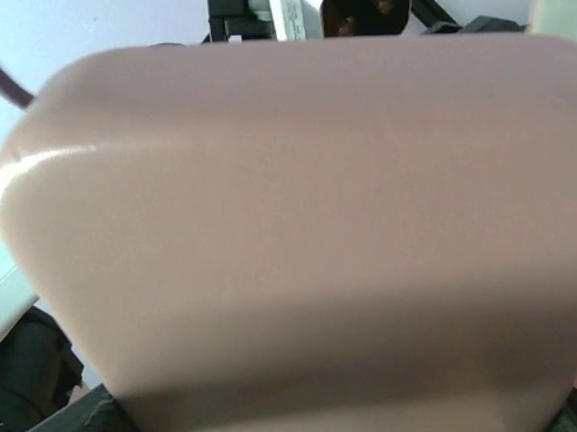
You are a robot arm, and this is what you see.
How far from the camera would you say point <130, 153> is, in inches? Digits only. 1.8
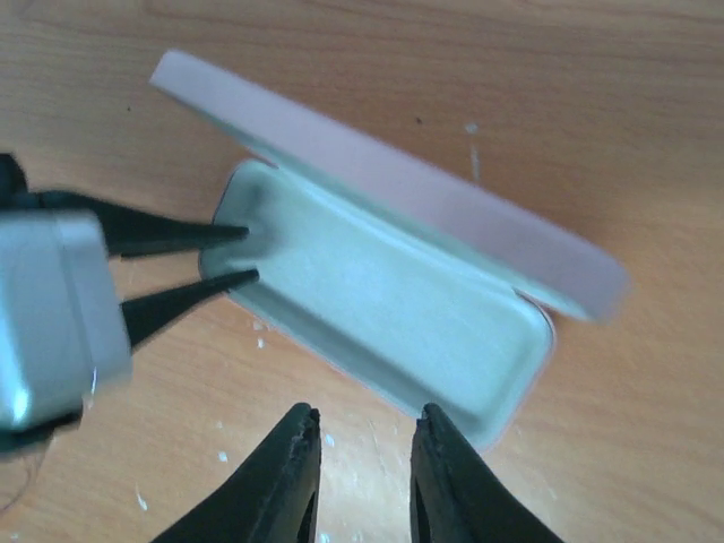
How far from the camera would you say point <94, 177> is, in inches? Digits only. 10.6
